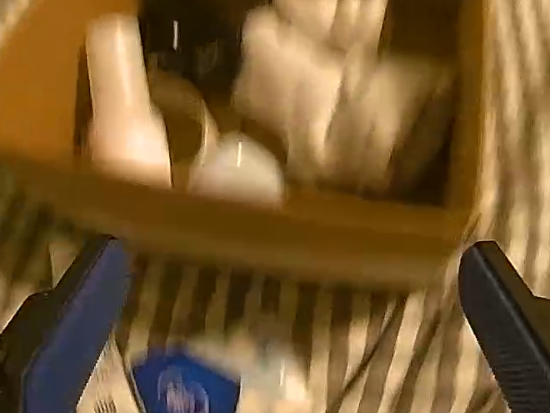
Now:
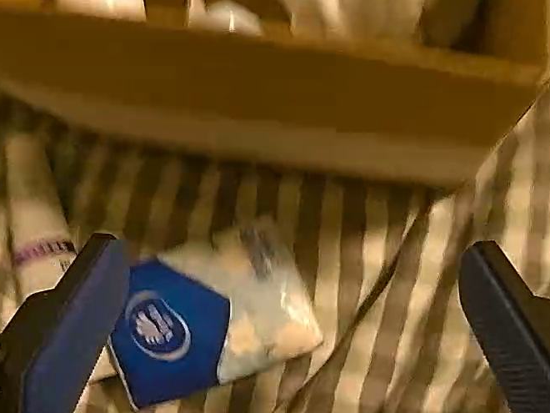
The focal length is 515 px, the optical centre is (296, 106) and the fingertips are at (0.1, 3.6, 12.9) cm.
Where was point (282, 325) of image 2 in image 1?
[281, 400]
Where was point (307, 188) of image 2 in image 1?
[304, 290]
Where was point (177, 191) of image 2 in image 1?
[195, 289]
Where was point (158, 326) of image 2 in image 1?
[183, 397]
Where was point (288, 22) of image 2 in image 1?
[285, 157]
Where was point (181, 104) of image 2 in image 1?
[200, 235]
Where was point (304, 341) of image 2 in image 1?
[299, 412]
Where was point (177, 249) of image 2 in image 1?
[198, 337]
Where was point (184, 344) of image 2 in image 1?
[204, 412]
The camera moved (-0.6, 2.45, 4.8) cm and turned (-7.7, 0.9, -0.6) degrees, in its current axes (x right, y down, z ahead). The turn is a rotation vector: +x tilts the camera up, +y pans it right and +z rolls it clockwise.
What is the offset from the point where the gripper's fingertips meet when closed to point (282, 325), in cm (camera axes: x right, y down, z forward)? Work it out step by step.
Match in image 1: (281, 400)
Lens distortion: too large to triangulate
Depth ≈ 16.3 cm
Right of the camera ≈ -0.5 cm
Down from the camera ≈ 7.4 cm
Offset = (right, down, depth) - fingertips = (-0.5, 7.4, 16.3) - (0.1, 3.6, 12.9) = (-0.6, 3.8, 3.4) cm
Between the fingers? no
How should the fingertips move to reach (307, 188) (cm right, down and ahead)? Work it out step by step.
Match in image 1: (304, 290)
Lens distortion: too large to triangulate
Depth ≈ 21.1 cm
Right of the camera = (x - centre x) · depth / focal length = (307 - 296) · 21.1 / 515 = 0.5 cm
Down from the camera = (y - centre y) · depth / focal length = (188 - 106) · 21.1 / 515 = 3.4 cm
Offset = (right, down, depth) - fingertips = (0.5, 3.4, 21.1) - (0.1, 3.6, 12.9) = (0.4, -0.2, 8.2) cm
Between the fingers? no
